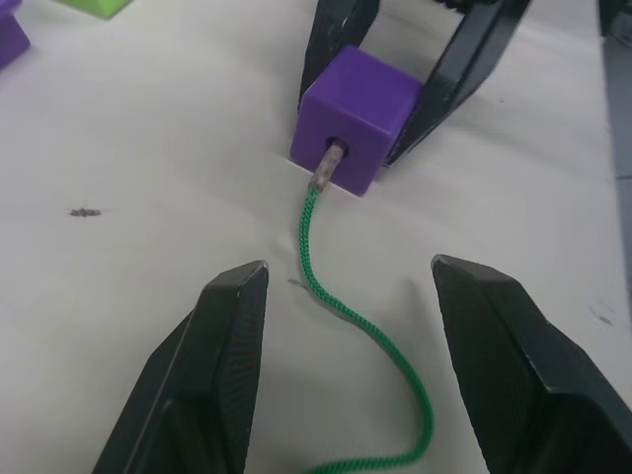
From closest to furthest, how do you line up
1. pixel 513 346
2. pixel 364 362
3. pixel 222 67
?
pixel 513 346
pixel 364 362
pixel 222 67

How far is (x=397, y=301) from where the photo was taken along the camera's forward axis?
0.114 metres

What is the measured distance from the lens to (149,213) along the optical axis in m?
0.115

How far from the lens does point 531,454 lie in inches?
2.39

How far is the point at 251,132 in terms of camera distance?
13.8cm

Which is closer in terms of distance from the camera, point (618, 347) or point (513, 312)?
point (513, 312)

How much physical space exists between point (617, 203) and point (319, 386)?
0.478 feet

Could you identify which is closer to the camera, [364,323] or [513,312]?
[513,312]

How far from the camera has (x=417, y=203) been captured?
5.34 inches

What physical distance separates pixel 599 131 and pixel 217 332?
0.202 meters

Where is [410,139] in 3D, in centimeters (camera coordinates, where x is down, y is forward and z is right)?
(-3.0, 12.0, 2.9)

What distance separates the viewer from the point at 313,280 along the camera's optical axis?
11.1cm

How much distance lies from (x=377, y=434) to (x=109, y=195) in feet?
0.328

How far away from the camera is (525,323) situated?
6.5cm

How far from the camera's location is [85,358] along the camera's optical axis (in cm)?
9.3

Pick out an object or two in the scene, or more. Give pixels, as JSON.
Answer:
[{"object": "green lace", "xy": [336, 302]}]

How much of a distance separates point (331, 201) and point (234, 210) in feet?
0.104

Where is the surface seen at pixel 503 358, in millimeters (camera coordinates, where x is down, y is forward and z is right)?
(21, 65, 32)
